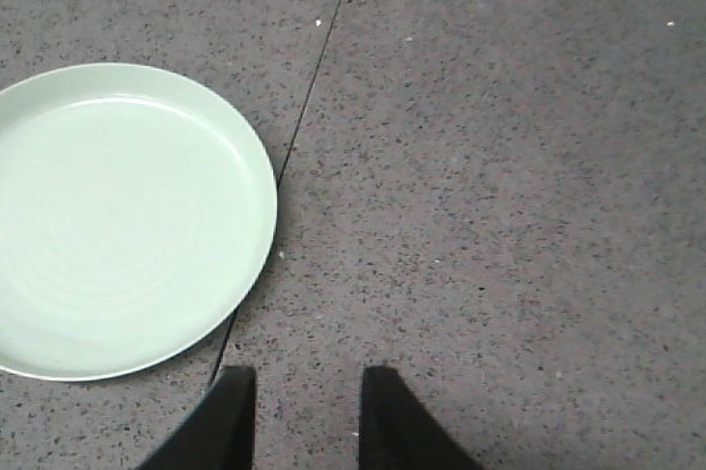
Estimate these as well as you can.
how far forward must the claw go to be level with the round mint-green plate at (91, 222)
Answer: 24.2 cm from the fingertips.
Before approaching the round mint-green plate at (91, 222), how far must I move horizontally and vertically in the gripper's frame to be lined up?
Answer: Move the gripper 11.9 cm to the left and 4.4 cm down.
